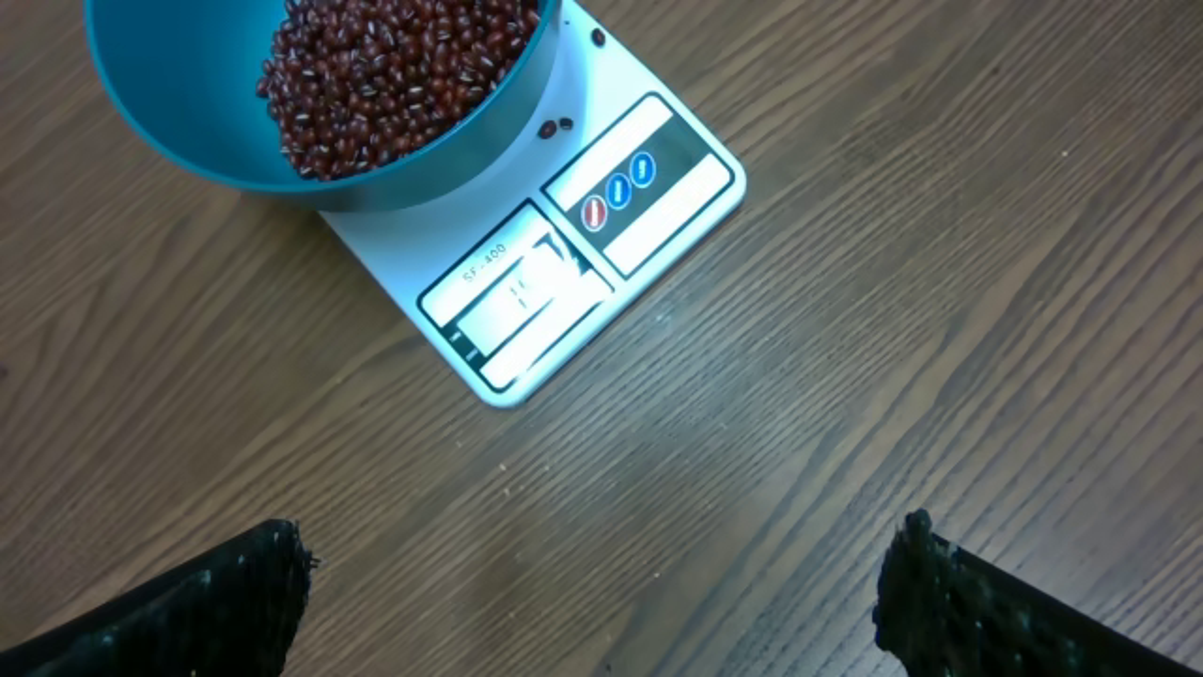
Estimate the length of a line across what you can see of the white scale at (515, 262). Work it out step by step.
Real size ≈ 15.2 cm
Edges: (410, 319), (668, 89)
Size in pixels = sqrt((668 - 410)^2 + (319 - 89)^2) = 346 px
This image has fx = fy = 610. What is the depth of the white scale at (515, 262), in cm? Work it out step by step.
Depth = focal length * real size / size in pixels = 610 * 15.2 / 346 = 26.8 cm
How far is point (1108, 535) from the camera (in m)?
0.243
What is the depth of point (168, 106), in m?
0.217
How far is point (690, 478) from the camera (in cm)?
26.2
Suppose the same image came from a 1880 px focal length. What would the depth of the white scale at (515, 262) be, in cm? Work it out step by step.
Depth = focal length * real size / size in pixels = 1880 * 15.2 / 346 = 82.6 cm
